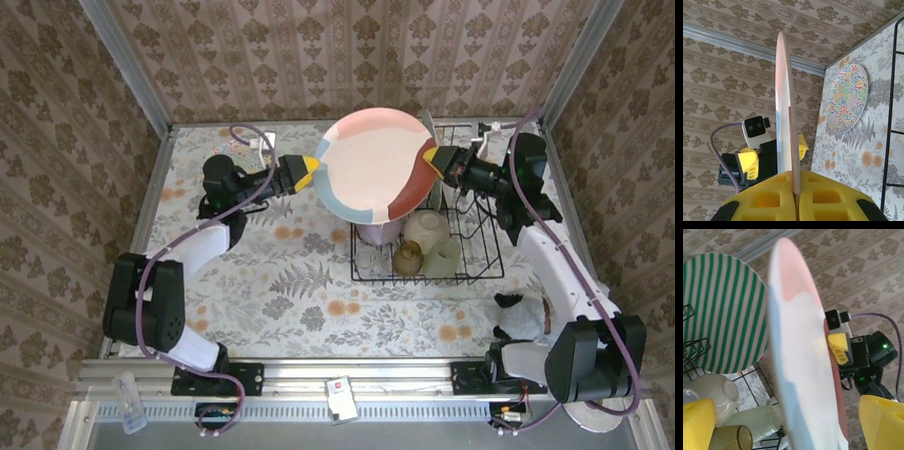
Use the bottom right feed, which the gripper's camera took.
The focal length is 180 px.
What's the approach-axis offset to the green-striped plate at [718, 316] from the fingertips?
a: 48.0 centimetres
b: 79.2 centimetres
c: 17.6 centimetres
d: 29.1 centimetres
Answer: d: 29.1 centimetres
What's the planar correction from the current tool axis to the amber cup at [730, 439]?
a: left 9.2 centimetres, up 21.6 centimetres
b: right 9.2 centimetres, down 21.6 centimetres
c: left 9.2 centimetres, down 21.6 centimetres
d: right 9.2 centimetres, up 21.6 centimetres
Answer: c: left 9.2 centimetres, down 21.6 centimetres
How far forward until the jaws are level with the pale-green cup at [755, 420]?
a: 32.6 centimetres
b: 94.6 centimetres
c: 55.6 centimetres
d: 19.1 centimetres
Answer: d: 19.1 centimetres
